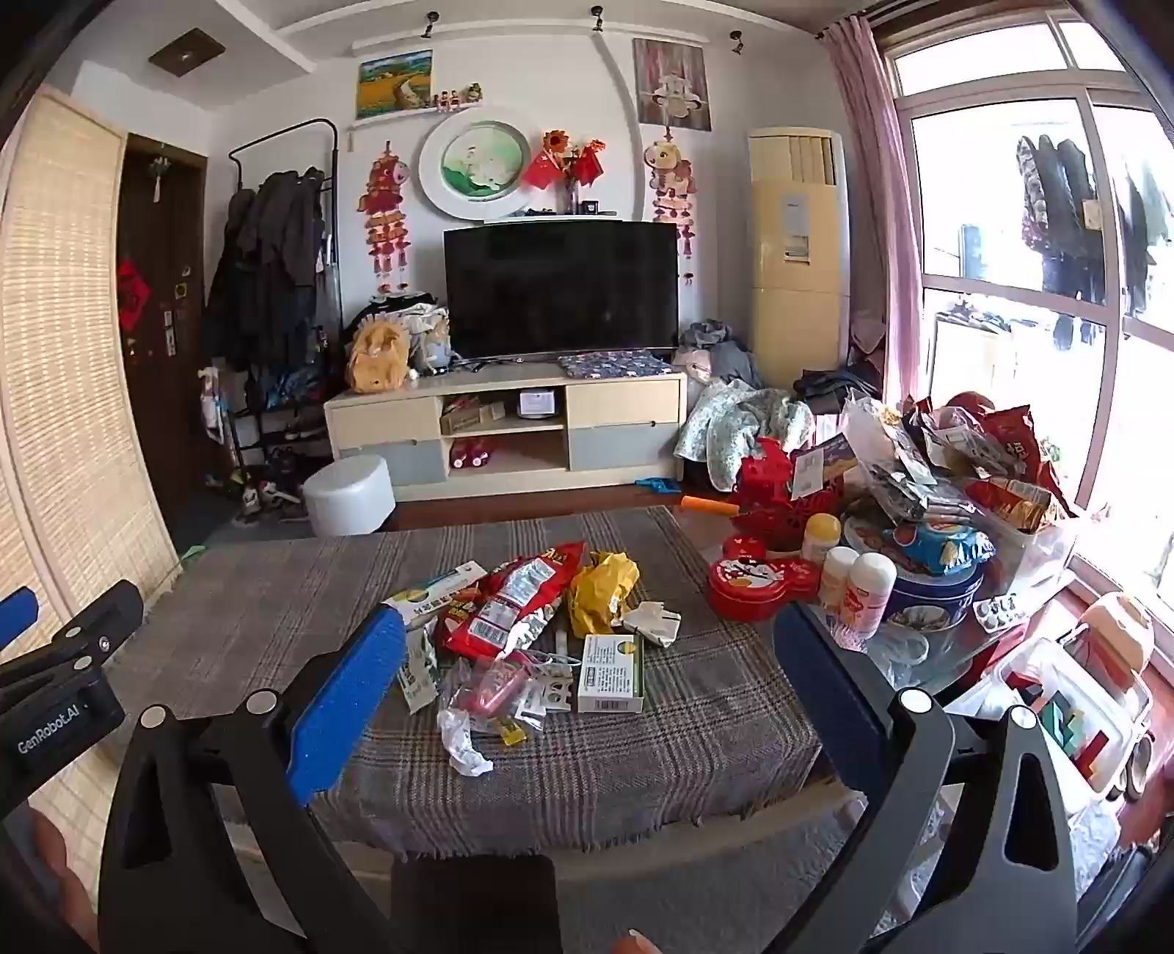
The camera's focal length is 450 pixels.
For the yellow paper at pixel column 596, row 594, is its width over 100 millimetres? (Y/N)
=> N.
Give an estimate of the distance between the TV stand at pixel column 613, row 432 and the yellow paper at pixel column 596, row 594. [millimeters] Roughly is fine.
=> 1322
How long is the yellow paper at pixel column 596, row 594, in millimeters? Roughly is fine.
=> 113
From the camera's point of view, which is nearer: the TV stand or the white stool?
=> white stool
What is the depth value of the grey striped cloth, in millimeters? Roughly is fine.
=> 372
